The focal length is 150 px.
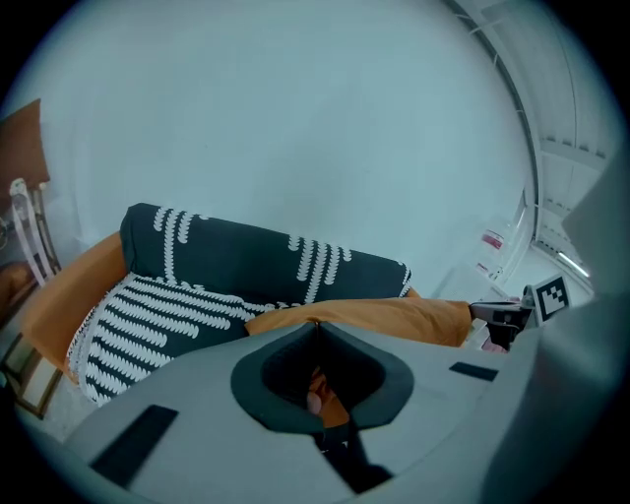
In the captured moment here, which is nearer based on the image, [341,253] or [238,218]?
[238,218]

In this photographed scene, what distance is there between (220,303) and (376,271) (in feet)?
2.500

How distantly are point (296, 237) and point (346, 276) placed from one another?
0.304 metres

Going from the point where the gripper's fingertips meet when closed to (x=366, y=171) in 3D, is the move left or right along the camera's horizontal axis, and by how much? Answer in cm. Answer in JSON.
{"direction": "right", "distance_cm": 21.4}

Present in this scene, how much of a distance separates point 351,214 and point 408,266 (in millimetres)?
591

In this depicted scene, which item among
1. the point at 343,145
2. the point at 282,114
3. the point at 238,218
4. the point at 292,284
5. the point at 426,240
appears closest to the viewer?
the point at 282,114

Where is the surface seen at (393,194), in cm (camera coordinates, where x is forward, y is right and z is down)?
(65.6, 38.1, -27.0)

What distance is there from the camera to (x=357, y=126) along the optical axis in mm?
488

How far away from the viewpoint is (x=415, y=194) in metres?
0.676

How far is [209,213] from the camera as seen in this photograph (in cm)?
54.2

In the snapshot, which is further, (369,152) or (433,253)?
(433,253)

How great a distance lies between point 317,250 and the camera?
2.183 ft

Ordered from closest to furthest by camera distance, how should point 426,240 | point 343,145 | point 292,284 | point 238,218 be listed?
point 343,145
point 238,218
point 292,284
point 426,240

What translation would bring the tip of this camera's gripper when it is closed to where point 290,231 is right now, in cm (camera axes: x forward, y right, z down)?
(54.4, -11.7, -13.2)

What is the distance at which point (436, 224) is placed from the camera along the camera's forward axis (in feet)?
2.634

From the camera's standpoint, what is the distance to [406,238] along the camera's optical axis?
801 millimetres

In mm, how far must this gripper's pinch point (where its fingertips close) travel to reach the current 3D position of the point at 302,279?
562

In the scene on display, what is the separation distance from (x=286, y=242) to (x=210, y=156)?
1.536ft

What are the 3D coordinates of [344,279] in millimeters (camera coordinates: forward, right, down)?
(719, 141, 146)

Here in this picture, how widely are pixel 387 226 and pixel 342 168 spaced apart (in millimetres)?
384

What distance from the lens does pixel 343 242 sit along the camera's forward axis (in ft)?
2.394

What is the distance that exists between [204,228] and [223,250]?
0.120 metres

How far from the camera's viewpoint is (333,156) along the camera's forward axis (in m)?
0.533

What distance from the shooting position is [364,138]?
514 millimetres

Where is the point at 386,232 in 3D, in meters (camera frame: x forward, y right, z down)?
(0.752, 0.380, -0.090)

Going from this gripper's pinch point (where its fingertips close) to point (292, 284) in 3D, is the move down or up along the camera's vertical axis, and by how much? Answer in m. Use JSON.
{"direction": "down", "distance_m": 0.107}

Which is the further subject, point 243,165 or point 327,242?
point 327,242
